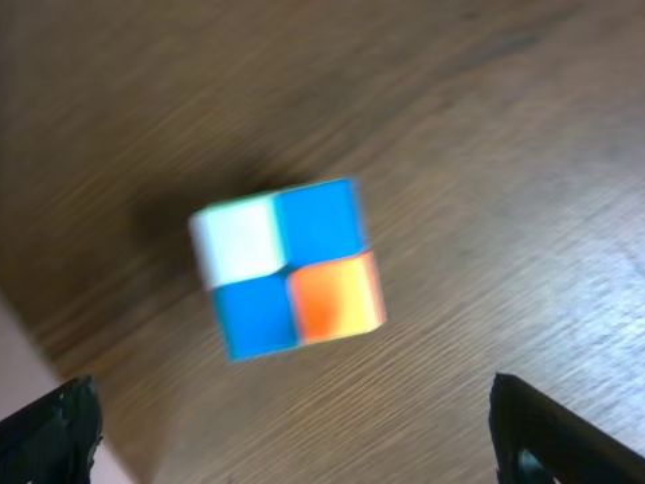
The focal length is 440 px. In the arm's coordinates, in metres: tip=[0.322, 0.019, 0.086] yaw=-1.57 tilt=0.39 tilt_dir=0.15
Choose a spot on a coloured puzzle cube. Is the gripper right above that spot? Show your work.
Coloured puzzle cube: pixel (285, 260)
Going straight down, the gripper lands at: (292, 342)
Gap right in the image ≈ -0.003 m
Gap up in the image ≈ 0.027 m
Image right, in the arm's axes = (cos(yaw), sin(yaw)) = (cos(-1.57), sin(-1.57)) = (0.001, -1.000)
Image up, in the arm's axes = (-sin(yaw), cos(yaw)) = (1.000, 0.001)
Move = gap right × image right + gap up × image up = -0.003 × (0.001, -1.000) + 0.027 × (1.000, 0.001) = (0.027, 0.003) m
New position = tip + move = (0.322, 0.019) + (0.027, 0.003) = (0.349, 0.022) m
Distance to move = √(0.027² + 0.003²) = 0.027 m
Lined up (within 0.02 m)? 0.027 ≥ 0.02, so no
